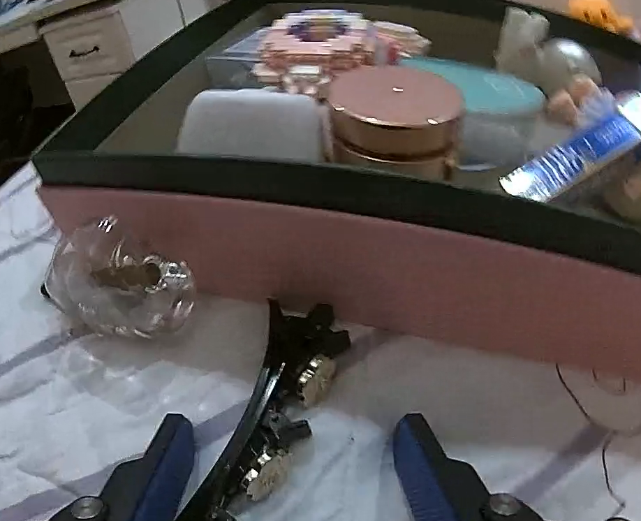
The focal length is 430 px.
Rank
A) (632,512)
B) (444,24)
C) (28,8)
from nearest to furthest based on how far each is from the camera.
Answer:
(632,512) → (444,24) → (28,8)

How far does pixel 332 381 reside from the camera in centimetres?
12.4

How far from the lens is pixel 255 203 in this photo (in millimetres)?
111

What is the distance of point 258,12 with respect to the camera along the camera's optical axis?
0.27m

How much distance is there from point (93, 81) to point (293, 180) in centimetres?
118.2

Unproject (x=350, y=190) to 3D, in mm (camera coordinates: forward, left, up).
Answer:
(101, -7, 17)

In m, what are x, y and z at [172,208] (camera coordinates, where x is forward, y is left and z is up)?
(0.120, 0.043, 0.016)

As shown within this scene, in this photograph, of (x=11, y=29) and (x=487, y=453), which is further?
(x=11, y=29)

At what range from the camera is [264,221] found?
0.376ft

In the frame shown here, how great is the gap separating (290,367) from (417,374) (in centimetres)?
3.8

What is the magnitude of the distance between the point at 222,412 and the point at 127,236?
0.06 m

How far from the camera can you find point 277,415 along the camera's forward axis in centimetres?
11.0

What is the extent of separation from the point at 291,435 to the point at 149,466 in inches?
1.53

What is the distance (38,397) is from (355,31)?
7.59 inches

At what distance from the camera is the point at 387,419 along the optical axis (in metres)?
0.12

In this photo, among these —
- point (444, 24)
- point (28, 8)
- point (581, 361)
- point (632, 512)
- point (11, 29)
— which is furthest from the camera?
point (28, 8)

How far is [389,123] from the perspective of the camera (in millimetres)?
119

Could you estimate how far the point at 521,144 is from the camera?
0.17 meters

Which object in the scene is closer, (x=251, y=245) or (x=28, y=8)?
(x=251, y=245)

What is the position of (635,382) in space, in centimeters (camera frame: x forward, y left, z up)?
(11.5, -10.9, -3.7)

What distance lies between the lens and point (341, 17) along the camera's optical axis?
17.8 cm

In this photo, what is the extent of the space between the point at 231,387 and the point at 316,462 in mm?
34
